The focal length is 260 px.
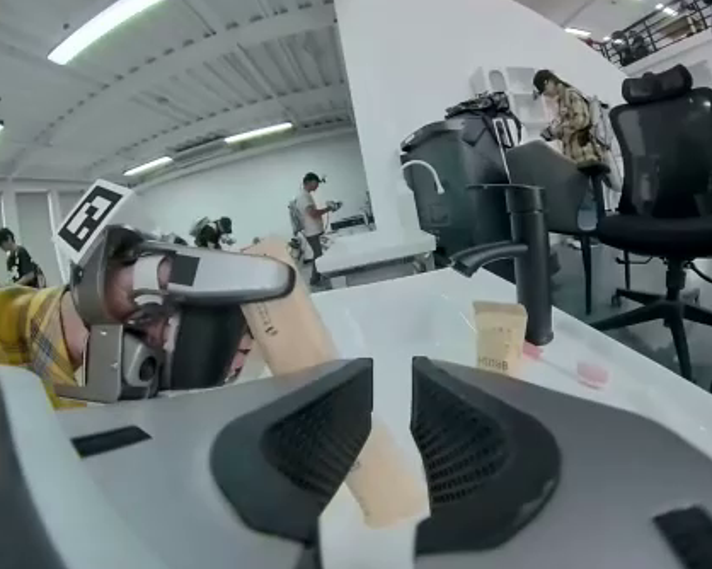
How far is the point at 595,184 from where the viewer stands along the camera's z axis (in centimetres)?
64.5

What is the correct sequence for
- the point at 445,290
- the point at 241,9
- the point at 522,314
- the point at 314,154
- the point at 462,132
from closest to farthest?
1. the point at 522,314
2. the point at 445,290
3. the point at 462,132
4. the point at 241,9
5. the point at 314,154

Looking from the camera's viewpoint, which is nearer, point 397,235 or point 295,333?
point 295,333

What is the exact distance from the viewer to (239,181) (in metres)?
4.442

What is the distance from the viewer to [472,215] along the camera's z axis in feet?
3.767

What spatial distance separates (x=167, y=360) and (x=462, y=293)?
0.440 meters

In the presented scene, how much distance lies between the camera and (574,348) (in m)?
0.223

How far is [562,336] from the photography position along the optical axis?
0.247 m

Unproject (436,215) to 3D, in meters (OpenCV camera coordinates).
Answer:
(0.440, -0.369, 1.320)

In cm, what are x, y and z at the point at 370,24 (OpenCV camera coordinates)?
(4.8, -182.2, 126.1)

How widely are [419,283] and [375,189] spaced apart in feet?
4.258

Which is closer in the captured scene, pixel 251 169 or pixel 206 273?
pixel 206 273

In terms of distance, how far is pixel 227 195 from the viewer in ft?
14.780

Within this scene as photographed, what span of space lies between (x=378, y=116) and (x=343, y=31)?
70.5cm

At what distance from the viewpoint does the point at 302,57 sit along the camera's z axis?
2301 mm

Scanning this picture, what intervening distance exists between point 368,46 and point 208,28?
1644 mm

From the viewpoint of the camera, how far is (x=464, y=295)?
0.452m

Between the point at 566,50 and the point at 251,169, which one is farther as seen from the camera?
the point at 251,169

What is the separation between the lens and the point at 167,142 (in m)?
3.567

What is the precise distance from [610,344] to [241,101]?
14.695 feet

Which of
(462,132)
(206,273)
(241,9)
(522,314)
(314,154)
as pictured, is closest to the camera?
(206,273)

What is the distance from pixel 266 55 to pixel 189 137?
7.521 ft

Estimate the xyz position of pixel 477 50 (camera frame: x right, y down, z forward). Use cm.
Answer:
(127.2, -247.6, 184.9)
